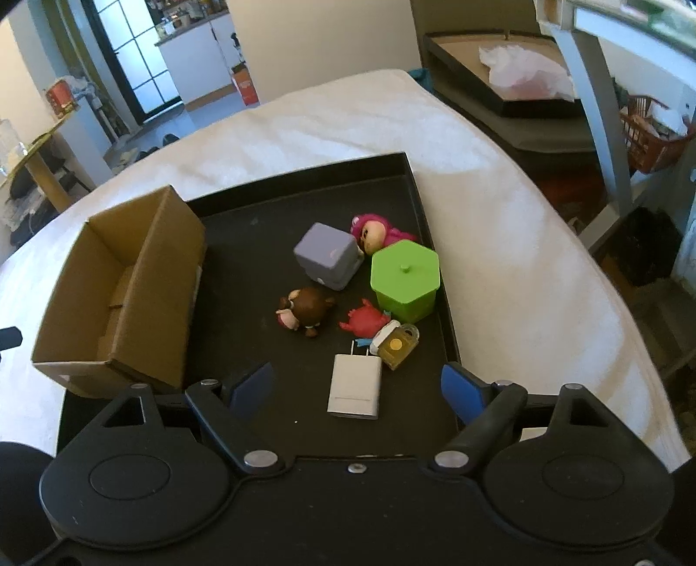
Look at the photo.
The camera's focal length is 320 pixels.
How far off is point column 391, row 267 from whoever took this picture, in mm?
230 mm.
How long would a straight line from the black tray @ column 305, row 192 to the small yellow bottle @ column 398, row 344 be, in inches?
8.6 in.
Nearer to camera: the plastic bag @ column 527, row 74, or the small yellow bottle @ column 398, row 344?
The small yellow bottle.
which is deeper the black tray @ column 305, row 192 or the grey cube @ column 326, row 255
The black tray.
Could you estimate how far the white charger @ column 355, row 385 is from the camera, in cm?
21.3 cm.
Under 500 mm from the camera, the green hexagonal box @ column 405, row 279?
Yes.
